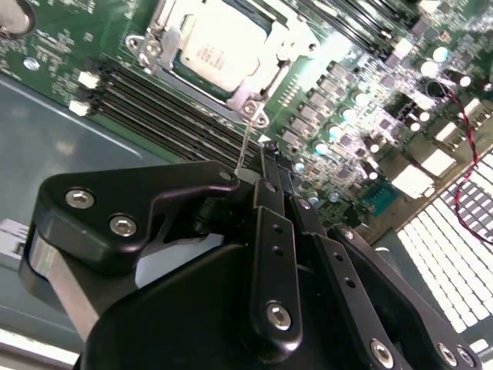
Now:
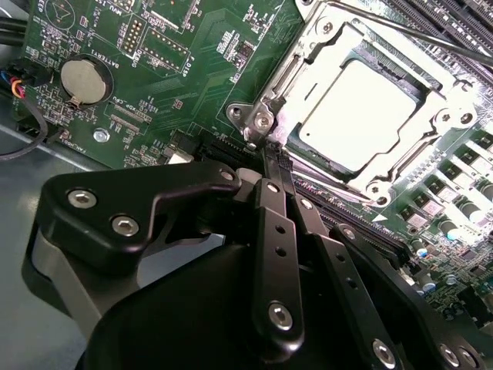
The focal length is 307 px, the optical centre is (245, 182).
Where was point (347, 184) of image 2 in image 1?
[227, 104]
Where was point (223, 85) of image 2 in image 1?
[121, 20]
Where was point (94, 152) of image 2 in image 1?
[28, 79]
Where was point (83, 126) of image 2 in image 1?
[17, 56]
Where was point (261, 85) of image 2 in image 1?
[148, 19]
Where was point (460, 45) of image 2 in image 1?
out of view
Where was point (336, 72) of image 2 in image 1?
[199, 5]
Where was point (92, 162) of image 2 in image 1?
[27, 88]
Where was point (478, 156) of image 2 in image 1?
[325, 78]
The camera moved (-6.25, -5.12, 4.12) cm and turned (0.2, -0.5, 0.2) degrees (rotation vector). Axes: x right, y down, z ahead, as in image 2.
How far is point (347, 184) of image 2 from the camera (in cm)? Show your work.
In image 1: (227, 104)
Lens distortion: small
With the camera's turn undone = (227, 104) rotated by (-0.2, 0.5, -0.2) degrees = (229, 105)
Parallax in x = 229 - 347 = -118 px
Pixels from centre = 229 - 245 = -16 px
Depth = (focal length × move right - pixels from centre × move ahead) / parallax = (307 × (-6.25) - (-16) × 4.12) / (-118) = (-1918.75 - (-65.92)) / (-118) = -1852.83 / (-118) = 15.7 cm
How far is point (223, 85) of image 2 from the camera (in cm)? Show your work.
In image 1: (121, 20)
Lens distortion: small
With the camera's turn undone = (121, 20) rotated by (-0.2, 0.5, -0.2) degrees = (124, 22)
Parallax in x = 124 - 223 = -99 px
Pixels from centre = 124 - 245 = -121 px
Depth = (focal length × move right - pixels from centre × move ahead) / parallax = (307 × (-6.25) - (-121) × 4.12) / (-99) = (-1918.75 - (-498.52)) / (-99) = -1420.23 / (-99) = 14.3 cm
